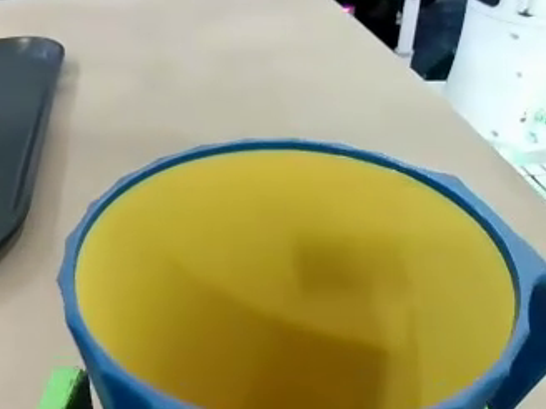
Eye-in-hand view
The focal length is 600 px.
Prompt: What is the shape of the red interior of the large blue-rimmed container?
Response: The interior is yellow, and round.

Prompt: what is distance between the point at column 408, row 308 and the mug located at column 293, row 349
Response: ~0.034 meters

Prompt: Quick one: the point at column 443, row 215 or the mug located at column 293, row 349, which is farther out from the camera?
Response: the mug located at column 293, row 349

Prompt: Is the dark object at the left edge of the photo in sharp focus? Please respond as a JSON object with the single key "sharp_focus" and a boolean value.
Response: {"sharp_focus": false}

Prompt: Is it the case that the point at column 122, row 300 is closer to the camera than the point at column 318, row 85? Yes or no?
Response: yes

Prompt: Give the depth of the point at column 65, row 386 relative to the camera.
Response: ~0.124 meters

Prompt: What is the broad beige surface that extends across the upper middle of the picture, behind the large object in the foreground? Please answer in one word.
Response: Table

